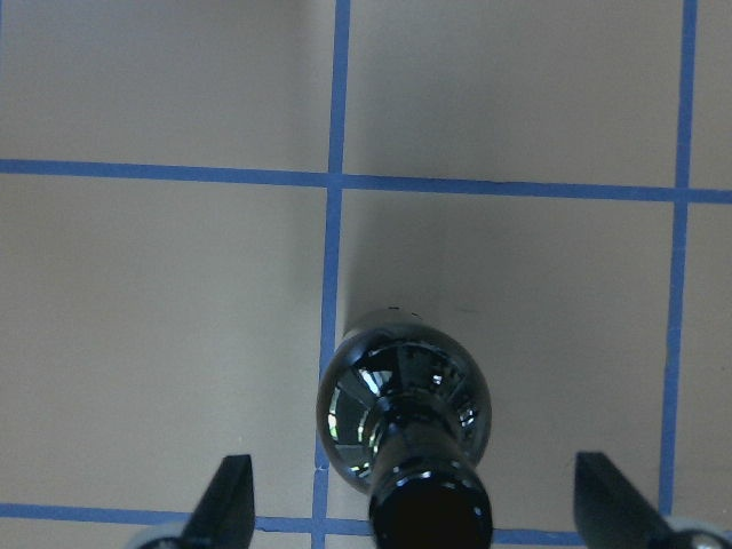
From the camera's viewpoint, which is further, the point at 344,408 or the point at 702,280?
the point at 702,280

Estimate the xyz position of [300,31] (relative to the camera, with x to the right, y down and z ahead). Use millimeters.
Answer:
(-48, -166, 362)

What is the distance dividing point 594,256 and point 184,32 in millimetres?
321

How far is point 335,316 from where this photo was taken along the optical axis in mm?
365

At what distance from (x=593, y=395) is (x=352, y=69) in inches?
11.02

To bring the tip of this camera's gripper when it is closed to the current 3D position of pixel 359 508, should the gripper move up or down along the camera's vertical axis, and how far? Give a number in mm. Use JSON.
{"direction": "down", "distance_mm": 104}

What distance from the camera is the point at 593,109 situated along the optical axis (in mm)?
364

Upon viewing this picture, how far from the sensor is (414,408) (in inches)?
6.81

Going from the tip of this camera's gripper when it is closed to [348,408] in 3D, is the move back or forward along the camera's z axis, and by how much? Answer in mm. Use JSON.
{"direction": "forward", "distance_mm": 40}

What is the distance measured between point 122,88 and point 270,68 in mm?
102

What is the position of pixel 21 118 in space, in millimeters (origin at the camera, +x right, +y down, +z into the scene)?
(-240, -106, 361)

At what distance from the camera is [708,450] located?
369 mm

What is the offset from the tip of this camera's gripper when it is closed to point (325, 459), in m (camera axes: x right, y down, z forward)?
(-0.043, 0.070, 0.206)

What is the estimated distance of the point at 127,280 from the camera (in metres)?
0.36

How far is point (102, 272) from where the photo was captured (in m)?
0.36

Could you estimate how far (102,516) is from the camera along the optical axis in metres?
0.36

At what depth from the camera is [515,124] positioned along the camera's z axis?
0.36 m

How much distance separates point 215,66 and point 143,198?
4.04 inches

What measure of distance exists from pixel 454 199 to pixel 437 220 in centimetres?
1.8

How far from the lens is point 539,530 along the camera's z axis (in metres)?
0.37

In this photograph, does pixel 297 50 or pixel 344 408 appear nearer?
pixel 344 408

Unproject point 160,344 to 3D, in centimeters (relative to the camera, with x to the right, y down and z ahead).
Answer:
(-14.5, 4.9, 36.4)

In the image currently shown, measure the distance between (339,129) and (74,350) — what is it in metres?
0.24

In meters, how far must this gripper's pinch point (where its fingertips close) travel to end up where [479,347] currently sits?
0.21

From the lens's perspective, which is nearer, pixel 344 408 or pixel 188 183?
pixel 344 408
